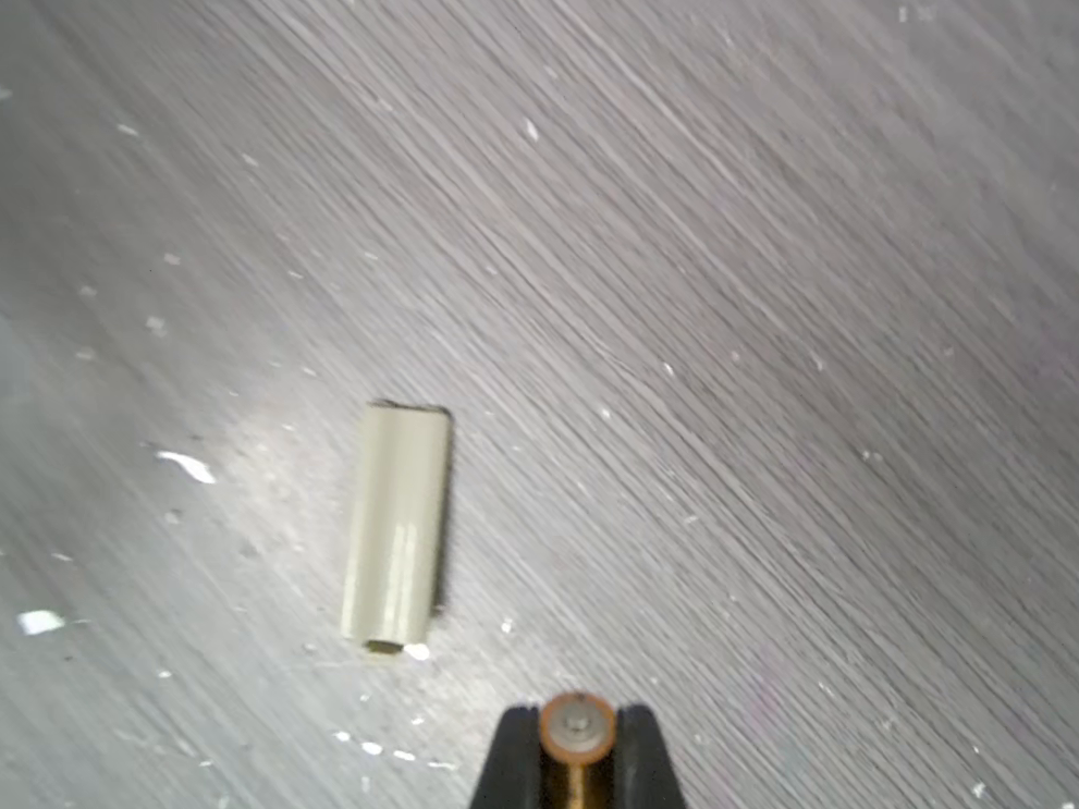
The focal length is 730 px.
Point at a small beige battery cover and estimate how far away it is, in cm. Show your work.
Pixel: (395, 532)
Endpoints: (350, 523), (445, 531)
Apparent size = √((445 - 350)² + (531 - 523)²) = 95 px
True size ≈ 2.5 cm
Distance = focal length × true size / apparent size = 730 × 2.5 / 95 = 19.2 cm
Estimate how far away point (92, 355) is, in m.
0.204
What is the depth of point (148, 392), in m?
0.202
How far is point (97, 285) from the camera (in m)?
0.203
